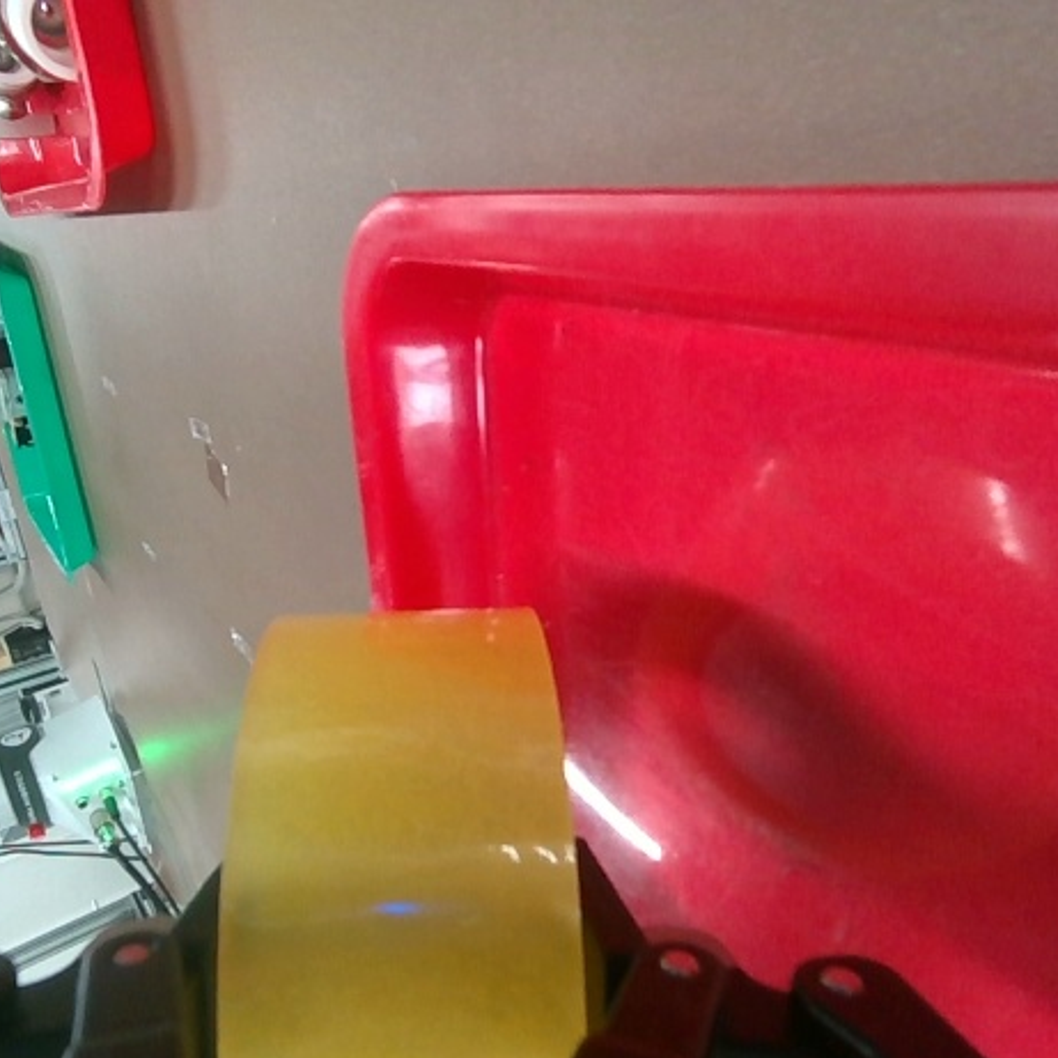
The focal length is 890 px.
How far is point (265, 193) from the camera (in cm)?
31.7
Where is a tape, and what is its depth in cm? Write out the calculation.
Position in the image: (398, 873)
Edges: (226, 854), (574, 854)
Size in the image = 574 - 226 = 348 px
Real size ≈ 4.9 cm
Distance from the camera = focal length * real size / size in the image = 890 * 4.9 / 348 = 12.5 cm
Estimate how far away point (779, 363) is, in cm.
15.3
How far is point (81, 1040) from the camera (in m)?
0.10
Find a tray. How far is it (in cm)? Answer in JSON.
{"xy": [848, 574], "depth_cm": 15.4}
